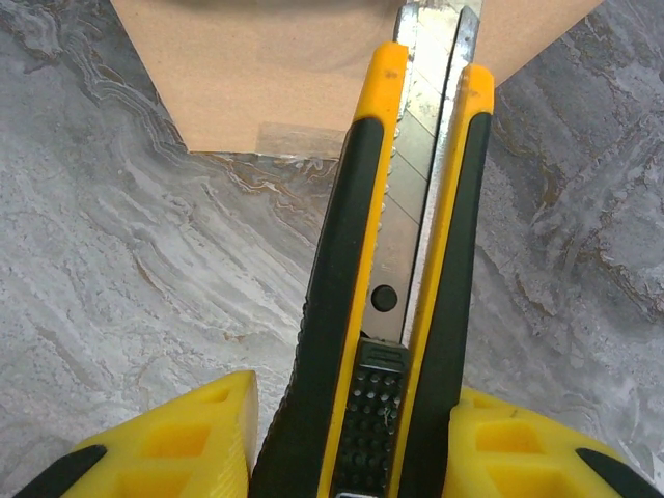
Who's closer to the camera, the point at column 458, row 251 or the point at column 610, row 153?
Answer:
The point at column 458, row 251, it seems.
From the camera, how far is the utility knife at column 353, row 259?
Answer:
It's 7.4 centimetres away.
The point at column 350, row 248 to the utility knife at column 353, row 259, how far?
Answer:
Looks like 0.2 centimetres.
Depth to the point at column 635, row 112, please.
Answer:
Around 30.9 centimetres.
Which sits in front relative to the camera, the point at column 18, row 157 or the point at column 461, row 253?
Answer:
The point at column 461, row 253, it seems.
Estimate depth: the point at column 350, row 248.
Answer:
I'd say 7.5 centimetres.
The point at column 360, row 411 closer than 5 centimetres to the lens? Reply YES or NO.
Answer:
NO.
